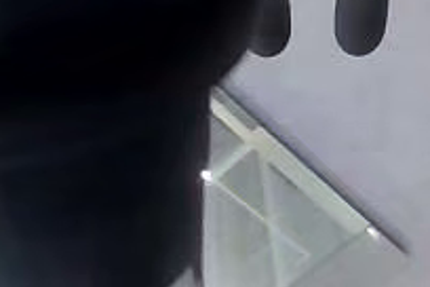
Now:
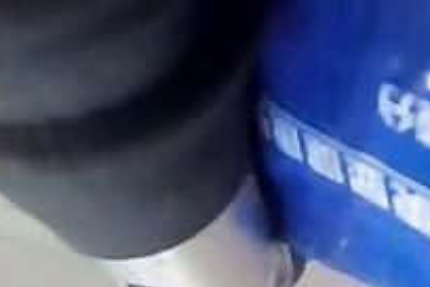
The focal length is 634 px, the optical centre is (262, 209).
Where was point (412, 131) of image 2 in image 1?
out of view
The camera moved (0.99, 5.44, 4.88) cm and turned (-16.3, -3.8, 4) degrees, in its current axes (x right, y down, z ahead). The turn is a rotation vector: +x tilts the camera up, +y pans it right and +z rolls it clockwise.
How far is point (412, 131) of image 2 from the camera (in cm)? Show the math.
Same point in image 1: out of view, so can't triangulate
Depth by eye ≈ 6.7 cm
